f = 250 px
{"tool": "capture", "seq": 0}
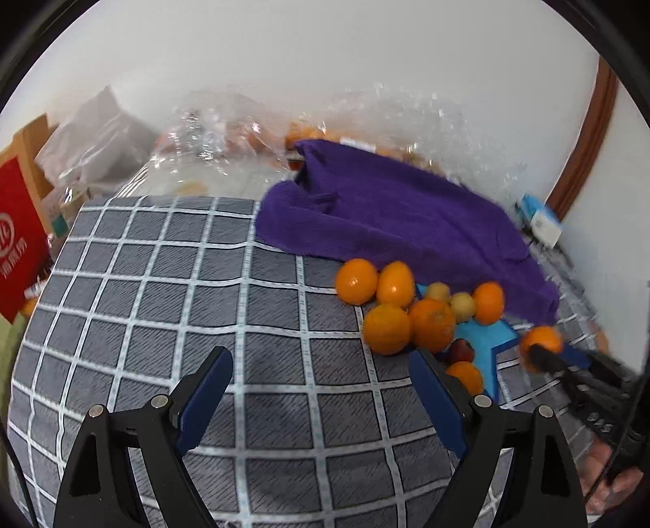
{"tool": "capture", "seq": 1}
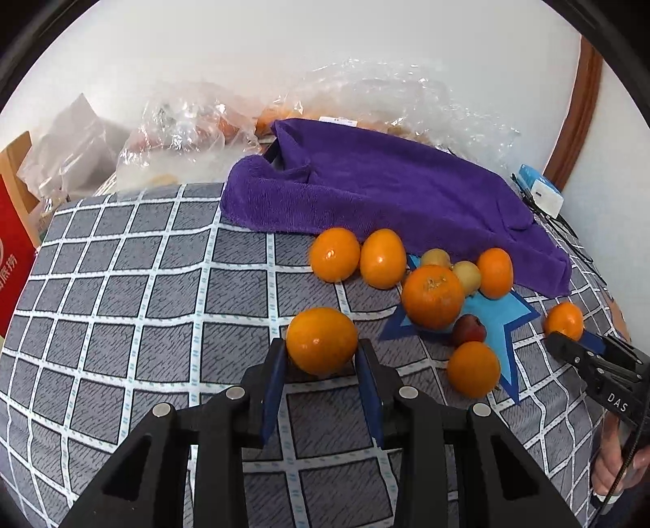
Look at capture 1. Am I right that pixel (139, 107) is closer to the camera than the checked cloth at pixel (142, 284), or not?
no

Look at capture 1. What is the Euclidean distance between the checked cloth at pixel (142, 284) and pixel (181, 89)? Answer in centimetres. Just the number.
28.1

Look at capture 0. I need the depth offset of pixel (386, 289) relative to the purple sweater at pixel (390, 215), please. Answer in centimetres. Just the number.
-9.6

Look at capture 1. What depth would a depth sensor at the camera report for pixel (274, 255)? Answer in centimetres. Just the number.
17.0

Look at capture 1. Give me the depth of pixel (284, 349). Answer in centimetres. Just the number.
10.8

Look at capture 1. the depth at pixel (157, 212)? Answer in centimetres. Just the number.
17.8

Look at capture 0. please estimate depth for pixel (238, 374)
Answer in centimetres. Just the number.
13.9

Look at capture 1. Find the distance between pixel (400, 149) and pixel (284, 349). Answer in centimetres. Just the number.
31.5

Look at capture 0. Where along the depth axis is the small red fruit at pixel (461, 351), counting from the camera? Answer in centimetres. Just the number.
16.2

